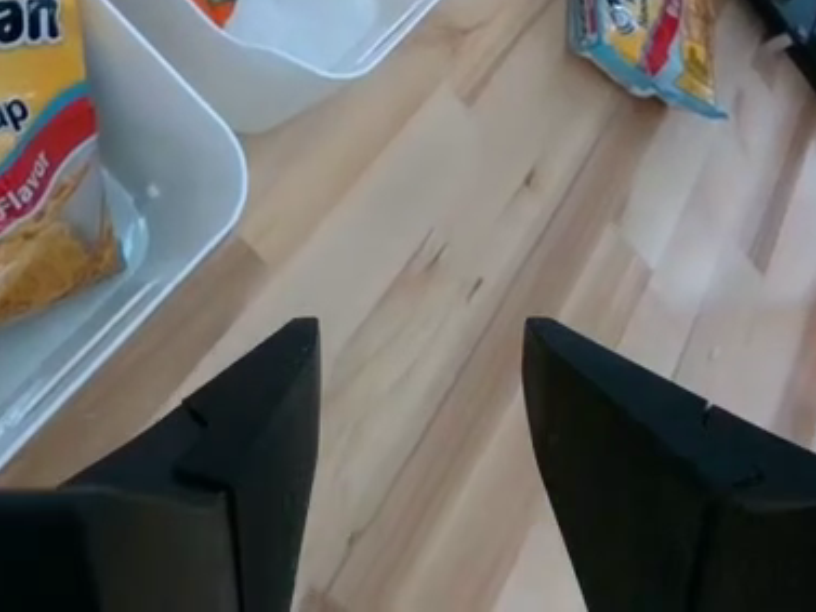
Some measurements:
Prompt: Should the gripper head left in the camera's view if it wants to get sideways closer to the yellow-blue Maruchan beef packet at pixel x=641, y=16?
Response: no

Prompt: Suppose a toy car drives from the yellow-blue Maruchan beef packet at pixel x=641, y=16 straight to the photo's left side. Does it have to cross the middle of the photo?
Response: yes

